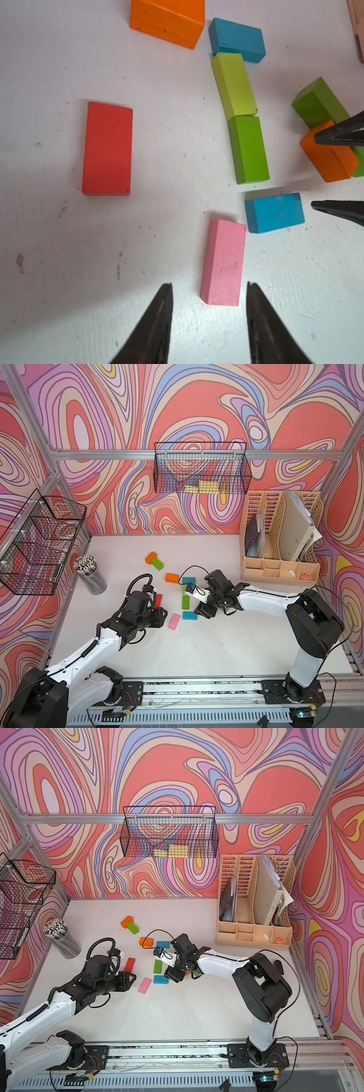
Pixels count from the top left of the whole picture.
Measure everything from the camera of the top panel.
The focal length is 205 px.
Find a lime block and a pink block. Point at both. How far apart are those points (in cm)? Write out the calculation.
Lime block: at (233, 84), depth ~ 19.7 cm
Pink block: at (223, 262), depth ~ 16.3 cm
Gap in the image plane ~ 14.9 cm
Depth gap = 19.7 - 16.3 = 3.4 cm
Straight-line distance = sqrt(gap in the image plane**2 + depth gap**2) = sqrt(14.9**2 + 3.4**2) = 15.3 cm
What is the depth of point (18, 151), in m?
0.132
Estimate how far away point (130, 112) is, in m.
0.152
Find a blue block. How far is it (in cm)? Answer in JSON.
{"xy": [237, 39], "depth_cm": 20.9}
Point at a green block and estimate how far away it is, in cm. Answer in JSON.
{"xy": [248, 149], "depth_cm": 19.2}
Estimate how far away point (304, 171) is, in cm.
23.8
